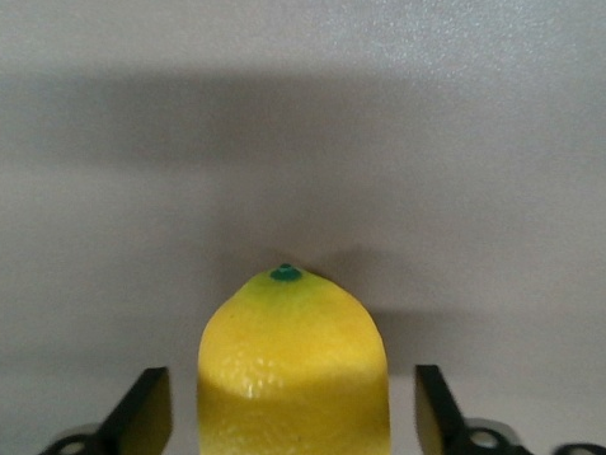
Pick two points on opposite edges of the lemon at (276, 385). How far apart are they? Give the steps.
Physical size: about 5.0 cm
Edges: (198, 385), (388, 385)
Size in the image = 388 - 198 = 190 px
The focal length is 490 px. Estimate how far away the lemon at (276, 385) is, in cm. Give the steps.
Depth = focal length * physical size / size in the image = 490 * 5.0 / 190 = 12.9 cm
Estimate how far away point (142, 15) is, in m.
0.148
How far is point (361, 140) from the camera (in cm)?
15.6
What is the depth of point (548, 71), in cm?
14.9
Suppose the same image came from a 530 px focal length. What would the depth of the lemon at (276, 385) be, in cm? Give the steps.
Depth = focal length * physical size / size in the image = 530 * 5.0 / 190 = 13.9 cm
